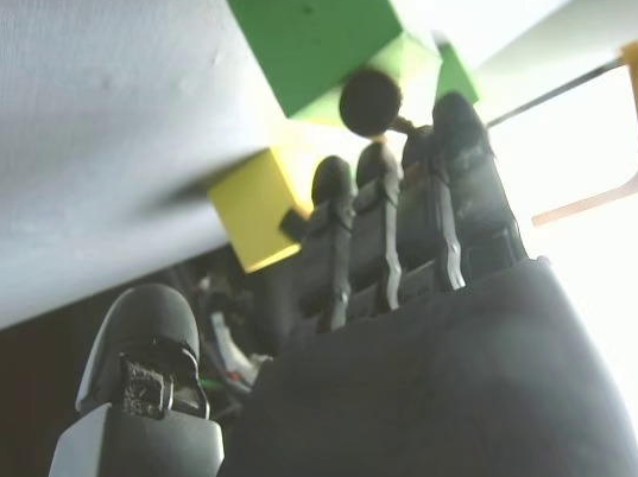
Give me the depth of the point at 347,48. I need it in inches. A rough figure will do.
Somewhere near 6 inches.
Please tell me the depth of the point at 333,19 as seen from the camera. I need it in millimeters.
Estimated at 158 millimeters.
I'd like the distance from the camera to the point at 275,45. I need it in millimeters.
170 millimeters, roughly.
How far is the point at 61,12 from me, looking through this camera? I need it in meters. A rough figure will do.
I'd say 0.15 meters.
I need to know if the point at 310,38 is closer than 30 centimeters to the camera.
yep
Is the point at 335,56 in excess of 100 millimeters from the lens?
yep
